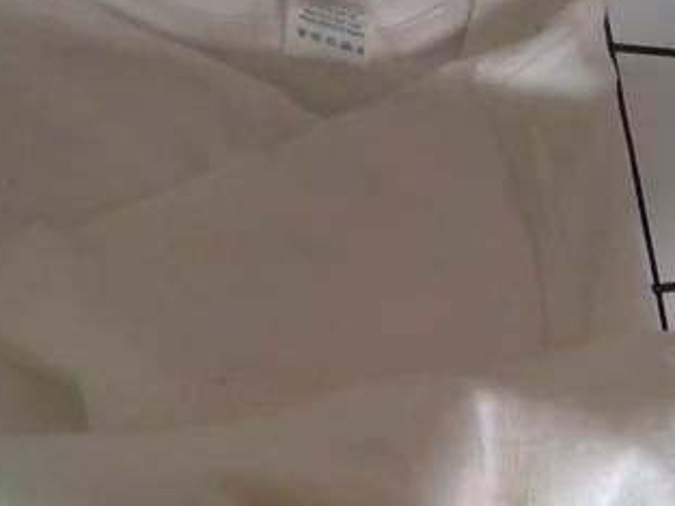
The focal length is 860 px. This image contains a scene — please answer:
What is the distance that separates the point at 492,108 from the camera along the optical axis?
0.307 m

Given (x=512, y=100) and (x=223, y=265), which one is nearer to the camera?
(x=223, y=265)

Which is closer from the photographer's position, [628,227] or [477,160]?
[477,160]

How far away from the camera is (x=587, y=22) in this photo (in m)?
0.340

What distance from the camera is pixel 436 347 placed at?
0.900ft

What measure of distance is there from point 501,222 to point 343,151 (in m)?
0.065

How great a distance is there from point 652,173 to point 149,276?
0.694 ft

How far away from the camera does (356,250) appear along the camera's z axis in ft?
0.878

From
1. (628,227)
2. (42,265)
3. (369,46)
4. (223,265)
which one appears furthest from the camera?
(628,227)

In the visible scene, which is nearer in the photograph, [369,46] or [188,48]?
[188,48]

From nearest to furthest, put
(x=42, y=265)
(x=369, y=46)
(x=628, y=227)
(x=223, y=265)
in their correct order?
1. (x=42, y=265)
2. (x=223, y=265)
3. (x=369, y=46)
4. (x=628, y=227)

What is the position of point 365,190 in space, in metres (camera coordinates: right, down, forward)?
(0.009, -0.020, 0.274)

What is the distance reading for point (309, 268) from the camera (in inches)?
10.18

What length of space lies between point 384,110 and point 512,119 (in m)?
0.055

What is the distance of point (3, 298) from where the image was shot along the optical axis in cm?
21.5

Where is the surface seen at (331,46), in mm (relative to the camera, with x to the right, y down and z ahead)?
(-2, -66, 279)

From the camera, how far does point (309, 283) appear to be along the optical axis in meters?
0.257

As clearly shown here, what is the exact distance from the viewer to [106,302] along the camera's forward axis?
0.226 m

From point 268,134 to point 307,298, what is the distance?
0.051 meters

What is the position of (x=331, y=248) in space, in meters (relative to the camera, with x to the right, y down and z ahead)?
(-0.002, -0.001, 0.264)

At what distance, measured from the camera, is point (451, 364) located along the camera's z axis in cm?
27.6

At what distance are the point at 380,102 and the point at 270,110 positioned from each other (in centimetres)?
4.1

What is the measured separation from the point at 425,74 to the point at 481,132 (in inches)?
1.13
